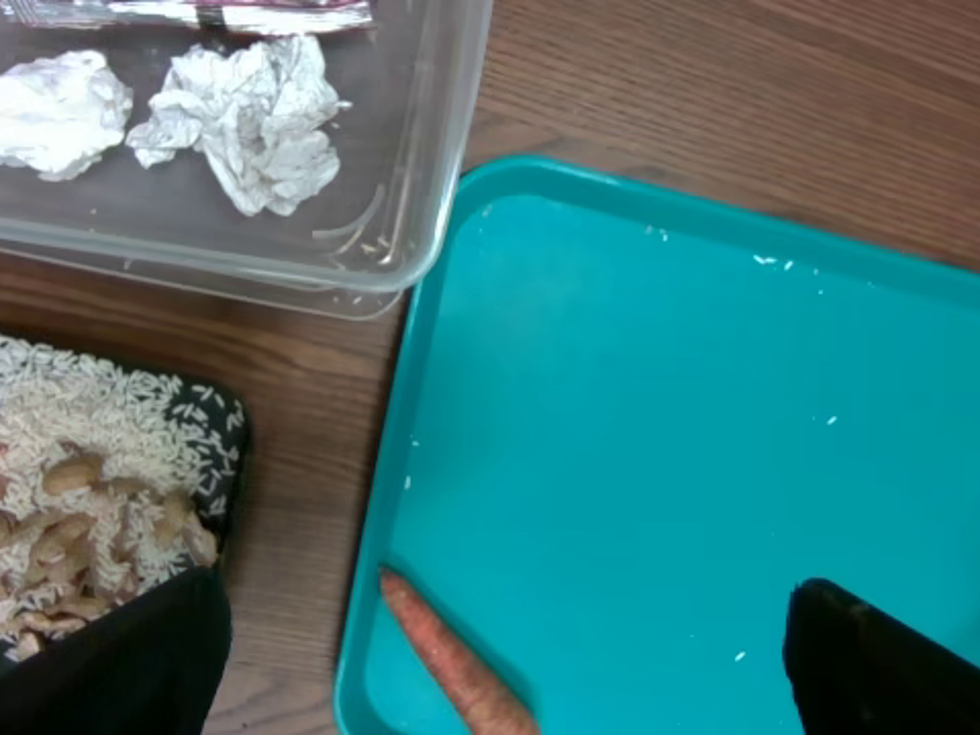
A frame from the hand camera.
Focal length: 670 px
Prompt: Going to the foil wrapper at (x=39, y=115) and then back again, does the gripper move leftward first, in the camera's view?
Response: yes

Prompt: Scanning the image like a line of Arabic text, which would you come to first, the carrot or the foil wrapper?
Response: the carrot

